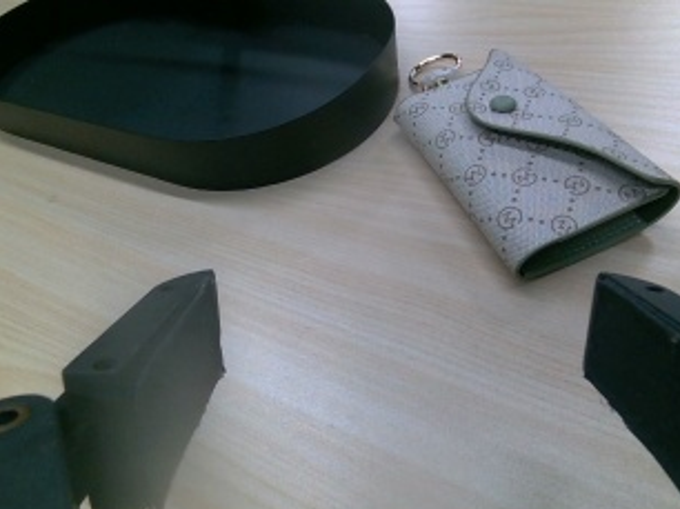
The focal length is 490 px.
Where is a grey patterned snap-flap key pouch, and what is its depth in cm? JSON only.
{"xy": [558, 190], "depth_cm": 16.9}
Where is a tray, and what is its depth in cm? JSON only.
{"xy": [216, 94], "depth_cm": 27.8}
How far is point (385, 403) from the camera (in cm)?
15.2
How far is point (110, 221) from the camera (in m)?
0.23
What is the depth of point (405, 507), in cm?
13.3
